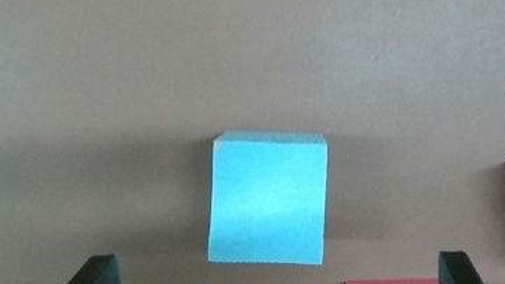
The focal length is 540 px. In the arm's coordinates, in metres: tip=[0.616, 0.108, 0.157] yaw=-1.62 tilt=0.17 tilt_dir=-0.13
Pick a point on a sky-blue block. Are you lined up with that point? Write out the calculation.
Sky-blue block: pixel (267, 197)
Where the gripper would land: (290, 195)
Offset right in the picture ≈ -0.011 m
Offset up in the picture ≈ -0.001 m
Picture right, in the arm's axes = (cos(yaw), sin(yaw)) = (cos(-1.62), sin(-1.62)) = (-0.049, -0.999)
Picture up, in the arm's axes = (-sin(yaw), cos(yaw)) = (0.999, -0.049)
Move = offset right × picture right + offset up × picture up = -0.011 × (-0.049, -0.999) + (-0.001) × (0.999, -0.049) = (0.000, 0.011) m
New position = tip + move = (0.616, 0.108) + (0.000, 0.011) = (0.616, 0.119) m
Distance to move = √(0.000² + 0.011²) = 0.011 m
Lined up (within 0.02 m)? 0.011 < 0.02, so yes
